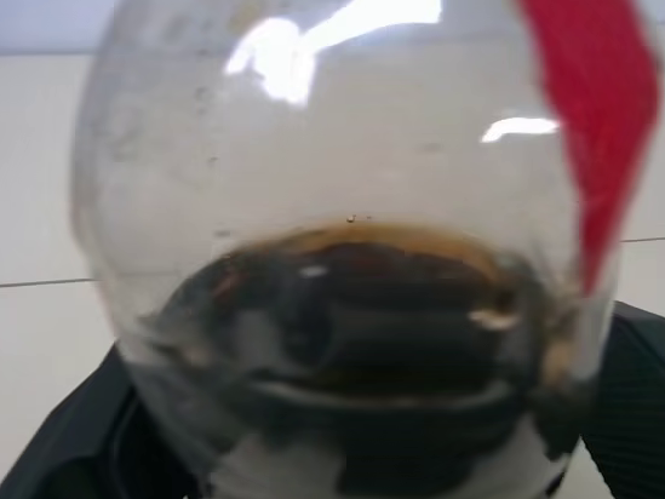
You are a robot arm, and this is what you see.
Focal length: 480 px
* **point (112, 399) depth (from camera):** 0.06 m
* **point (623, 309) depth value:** 0.07 m
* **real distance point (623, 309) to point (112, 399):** 0.08 m
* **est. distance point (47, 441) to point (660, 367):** 0.08 m
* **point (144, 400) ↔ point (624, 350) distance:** 0.07 m
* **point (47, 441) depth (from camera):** 0.06 m
